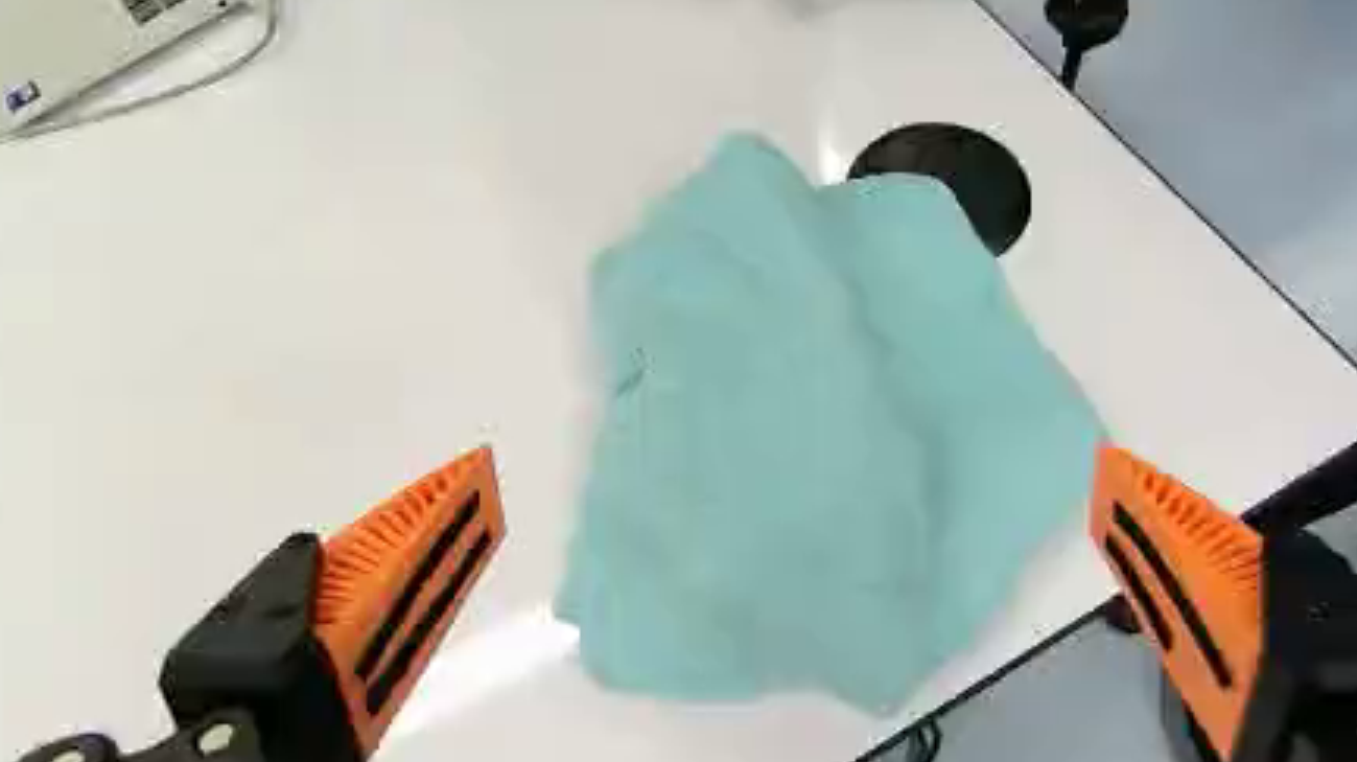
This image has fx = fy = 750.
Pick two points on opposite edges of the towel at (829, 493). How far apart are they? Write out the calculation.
Physical size: about 20.9 cm
Opposite edges: (809, 683), (865, 178)
Apparent size = sqrt((865 - 809)^2 + (683 - 178)^2) = 508 px
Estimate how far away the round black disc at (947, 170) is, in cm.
37.0
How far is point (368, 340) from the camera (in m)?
0.342
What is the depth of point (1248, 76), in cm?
138.1
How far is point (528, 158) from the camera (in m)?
0.393
